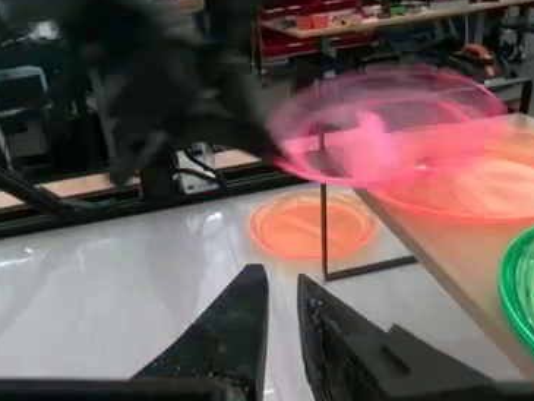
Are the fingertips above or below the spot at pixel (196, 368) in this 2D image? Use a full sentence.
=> In the 2D image, the fingertips are above the spot at pixel (196, 368).
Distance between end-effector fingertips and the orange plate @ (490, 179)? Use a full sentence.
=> Measured from the fingertips, the orange plate @ (490, 179) is 10.4 inches away.
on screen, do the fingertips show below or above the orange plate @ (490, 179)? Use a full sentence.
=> The fingertips appear below the orange plate @ (490, 179) in the image.
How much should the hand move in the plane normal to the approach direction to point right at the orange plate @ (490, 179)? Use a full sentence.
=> To center the orange plate @ (490, 179) on the tool axis, the gripper moves 6.4 inches right and 1.6 inches down.
